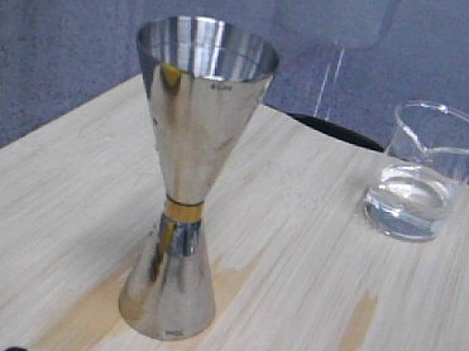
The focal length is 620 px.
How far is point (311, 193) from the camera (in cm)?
36.0
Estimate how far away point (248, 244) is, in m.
0.31
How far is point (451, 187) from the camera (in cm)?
32.0
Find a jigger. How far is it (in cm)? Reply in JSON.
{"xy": [196, 99], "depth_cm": 18.4}
